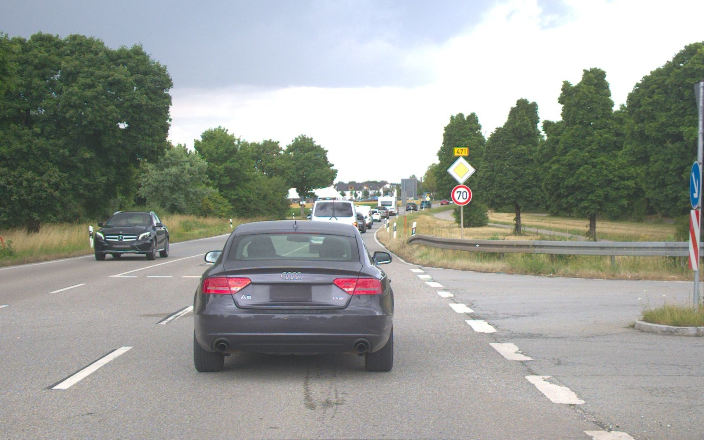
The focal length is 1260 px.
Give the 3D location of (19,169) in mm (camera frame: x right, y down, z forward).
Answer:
(-15490, -2132, 58996)

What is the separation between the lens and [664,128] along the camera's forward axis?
55.6 m

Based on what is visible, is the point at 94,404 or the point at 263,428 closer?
the point at 263,428

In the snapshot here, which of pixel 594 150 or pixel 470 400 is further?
pixel 594 150

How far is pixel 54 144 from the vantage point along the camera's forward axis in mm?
59156

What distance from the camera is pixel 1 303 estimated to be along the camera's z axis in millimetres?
20101

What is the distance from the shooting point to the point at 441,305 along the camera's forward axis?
20.0 m

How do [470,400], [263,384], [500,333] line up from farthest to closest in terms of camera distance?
1. [500,333]
2. [263,384]
3. [470,400]

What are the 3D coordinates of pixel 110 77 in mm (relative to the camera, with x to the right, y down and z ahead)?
(-11458, -6571, 60244)

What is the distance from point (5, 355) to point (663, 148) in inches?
1837

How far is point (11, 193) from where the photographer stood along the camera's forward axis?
5864cm

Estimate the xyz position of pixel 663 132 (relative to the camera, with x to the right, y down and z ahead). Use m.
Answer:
(13.89, -3.64, 55.50)

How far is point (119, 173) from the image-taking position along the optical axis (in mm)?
61654

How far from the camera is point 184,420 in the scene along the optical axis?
9.01 meters

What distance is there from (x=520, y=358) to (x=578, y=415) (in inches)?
145

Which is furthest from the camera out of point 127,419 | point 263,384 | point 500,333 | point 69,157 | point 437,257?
point 69,157

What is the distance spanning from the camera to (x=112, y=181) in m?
60.5

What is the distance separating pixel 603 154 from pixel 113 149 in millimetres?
28692

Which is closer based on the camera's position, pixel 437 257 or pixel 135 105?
pixel 437 257

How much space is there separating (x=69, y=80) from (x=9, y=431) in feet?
177

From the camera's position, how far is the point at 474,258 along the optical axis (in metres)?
32.6

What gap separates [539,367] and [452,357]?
106 cm

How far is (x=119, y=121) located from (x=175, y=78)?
4.60 meters
